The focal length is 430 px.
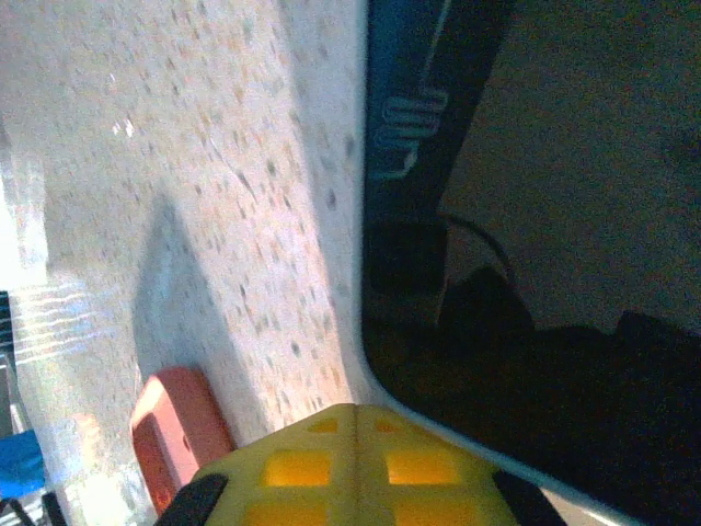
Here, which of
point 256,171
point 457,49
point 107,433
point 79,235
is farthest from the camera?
point 107,433

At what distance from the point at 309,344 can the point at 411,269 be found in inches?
1.64

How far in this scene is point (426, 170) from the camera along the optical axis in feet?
0.228

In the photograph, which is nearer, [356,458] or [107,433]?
[356,458]

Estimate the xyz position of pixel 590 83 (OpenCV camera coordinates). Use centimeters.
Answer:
(3.0, -2.3, 5.3)

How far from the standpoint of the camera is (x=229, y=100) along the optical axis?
11.3cm

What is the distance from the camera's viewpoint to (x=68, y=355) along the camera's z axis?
0.981ft

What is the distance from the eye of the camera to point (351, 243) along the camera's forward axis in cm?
9.0

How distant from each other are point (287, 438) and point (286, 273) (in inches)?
1.71

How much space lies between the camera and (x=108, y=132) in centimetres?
18.0

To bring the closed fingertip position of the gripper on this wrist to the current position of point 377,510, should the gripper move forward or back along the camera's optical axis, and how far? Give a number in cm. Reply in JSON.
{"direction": "back", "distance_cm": 3.8}

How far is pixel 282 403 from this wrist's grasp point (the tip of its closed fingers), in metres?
0.032

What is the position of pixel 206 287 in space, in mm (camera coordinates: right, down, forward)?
(-47, 7, 138)

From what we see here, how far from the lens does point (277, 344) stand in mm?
115

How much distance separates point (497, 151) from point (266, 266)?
0.069 meters

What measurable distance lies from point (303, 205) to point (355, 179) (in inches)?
0.68

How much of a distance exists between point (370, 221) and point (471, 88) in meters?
0.029

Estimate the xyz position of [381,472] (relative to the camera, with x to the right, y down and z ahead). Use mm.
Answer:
(4, 31, 64)

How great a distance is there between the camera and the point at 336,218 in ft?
0.300

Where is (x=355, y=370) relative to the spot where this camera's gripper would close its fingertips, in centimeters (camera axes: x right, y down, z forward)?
(-0.1, -1.2, 0.2)

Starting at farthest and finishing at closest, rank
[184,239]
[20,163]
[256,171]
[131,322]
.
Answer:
[20,163]
[131,322]
[184,239]
[256,171]

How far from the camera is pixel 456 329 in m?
0.070

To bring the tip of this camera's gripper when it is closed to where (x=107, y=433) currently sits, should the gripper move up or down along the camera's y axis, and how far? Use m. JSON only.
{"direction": "down", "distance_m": 0.065}

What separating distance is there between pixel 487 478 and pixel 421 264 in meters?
0.034

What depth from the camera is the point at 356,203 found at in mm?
87

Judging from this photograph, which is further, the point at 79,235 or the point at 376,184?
the point at 79,235

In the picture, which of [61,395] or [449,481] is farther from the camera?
[61,395]
